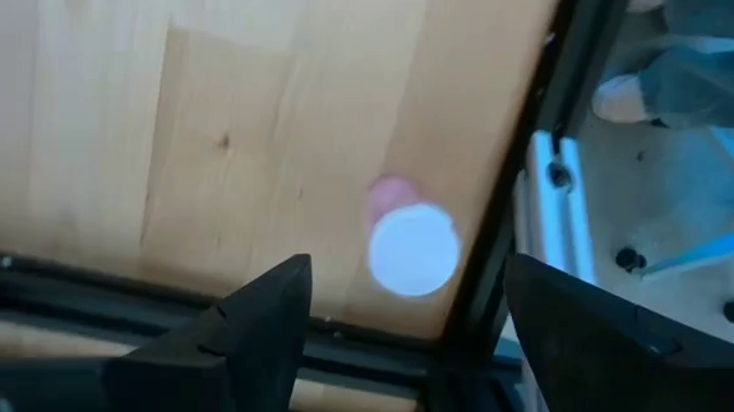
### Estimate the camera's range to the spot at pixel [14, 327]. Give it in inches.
6.6 in.

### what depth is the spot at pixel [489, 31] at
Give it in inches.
6.5 in.

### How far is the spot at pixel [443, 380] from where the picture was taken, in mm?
180 mm.

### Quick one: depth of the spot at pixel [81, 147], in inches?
6.6 in.

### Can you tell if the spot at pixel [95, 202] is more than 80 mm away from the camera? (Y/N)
Y.

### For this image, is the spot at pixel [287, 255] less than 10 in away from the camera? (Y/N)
Y.

